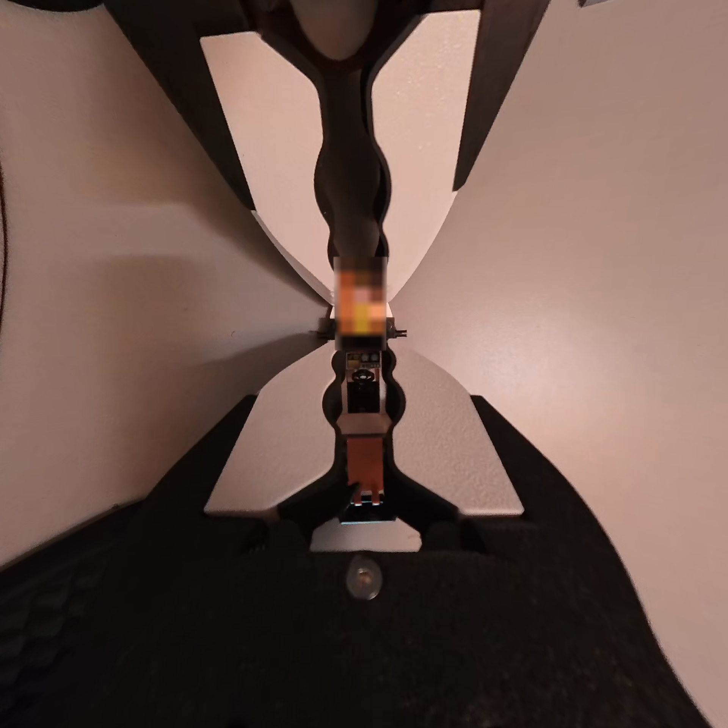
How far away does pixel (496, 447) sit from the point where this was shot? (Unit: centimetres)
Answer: 7.7 cm.
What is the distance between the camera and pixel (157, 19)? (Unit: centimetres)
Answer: 6.9 cm.
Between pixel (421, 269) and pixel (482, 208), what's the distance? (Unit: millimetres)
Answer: 43 mm.
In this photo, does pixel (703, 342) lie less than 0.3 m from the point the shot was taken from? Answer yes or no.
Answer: Yes.
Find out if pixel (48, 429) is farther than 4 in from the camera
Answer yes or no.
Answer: Yes.
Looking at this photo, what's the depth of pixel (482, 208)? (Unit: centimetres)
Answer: 15.4 cm.
